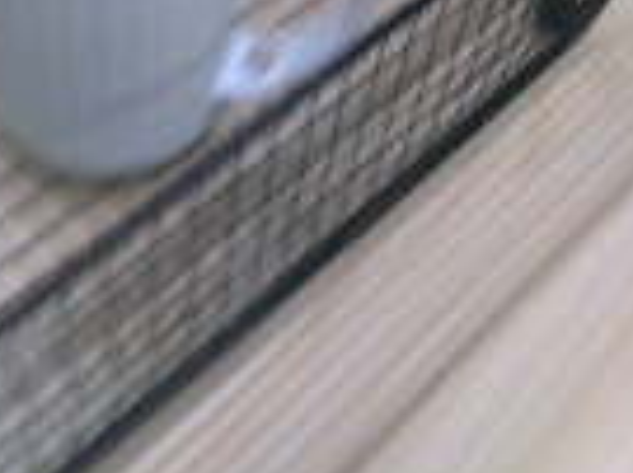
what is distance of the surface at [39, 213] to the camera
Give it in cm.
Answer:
Roughly 32.1 centimetres
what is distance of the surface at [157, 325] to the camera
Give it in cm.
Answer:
Roughly 30.3 centimetres
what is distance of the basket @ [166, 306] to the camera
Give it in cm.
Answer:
Roughly 30.6 centimetres
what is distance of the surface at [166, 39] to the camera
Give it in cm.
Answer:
Roughly 28.7 centimetres
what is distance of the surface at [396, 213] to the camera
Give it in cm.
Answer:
Roughly 34.3 centimetres
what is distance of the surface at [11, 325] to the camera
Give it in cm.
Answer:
Roughly 19.3 centimetres
